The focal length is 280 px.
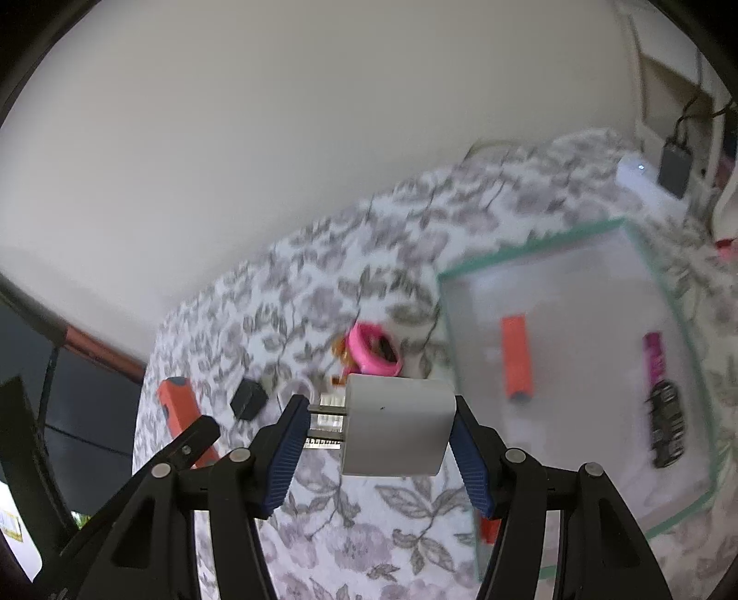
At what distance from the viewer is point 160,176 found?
1.249ft

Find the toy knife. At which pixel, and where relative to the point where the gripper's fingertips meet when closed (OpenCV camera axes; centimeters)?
(178, 402), offset (-13.2, 1.5, 2.2)

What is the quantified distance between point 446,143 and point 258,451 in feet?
1.573

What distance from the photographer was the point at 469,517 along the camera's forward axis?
0.193 metres

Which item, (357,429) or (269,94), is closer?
(357,429)

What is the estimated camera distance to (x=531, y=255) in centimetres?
25.4

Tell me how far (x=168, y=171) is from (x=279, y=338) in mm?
406

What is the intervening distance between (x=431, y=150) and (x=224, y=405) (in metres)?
0.536

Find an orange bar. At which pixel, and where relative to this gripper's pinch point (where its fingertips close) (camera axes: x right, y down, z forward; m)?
[519, 365], offset (0.108, -0.007, 0.063)

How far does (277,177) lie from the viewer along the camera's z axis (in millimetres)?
432

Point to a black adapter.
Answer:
(675, 166)

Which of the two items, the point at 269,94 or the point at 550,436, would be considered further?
the point at 269,94

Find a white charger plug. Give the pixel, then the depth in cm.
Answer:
(397,425), 10.0 cm

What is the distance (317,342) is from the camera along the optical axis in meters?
0.360

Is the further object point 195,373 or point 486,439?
point 195,373

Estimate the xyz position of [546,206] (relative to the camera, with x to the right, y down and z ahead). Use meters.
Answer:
(0.211, -0.146, 0.280)

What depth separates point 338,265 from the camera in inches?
15.83

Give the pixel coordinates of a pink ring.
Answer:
[369, 351]

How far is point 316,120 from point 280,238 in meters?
0.268

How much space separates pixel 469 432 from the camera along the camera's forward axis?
3.44 inches

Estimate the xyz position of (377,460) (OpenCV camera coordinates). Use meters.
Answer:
(0.001, 0.051, 0.100)

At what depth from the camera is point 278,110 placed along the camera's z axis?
12.76 inches

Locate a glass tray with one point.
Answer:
(531, 249)
